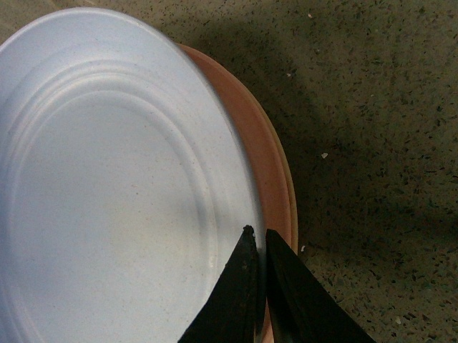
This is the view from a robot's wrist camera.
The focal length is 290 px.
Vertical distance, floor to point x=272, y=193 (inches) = 1.4
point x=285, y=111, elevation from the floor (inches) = 0.0
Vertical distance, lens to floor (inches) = 6.0
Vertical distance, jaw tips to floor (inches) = 2.4
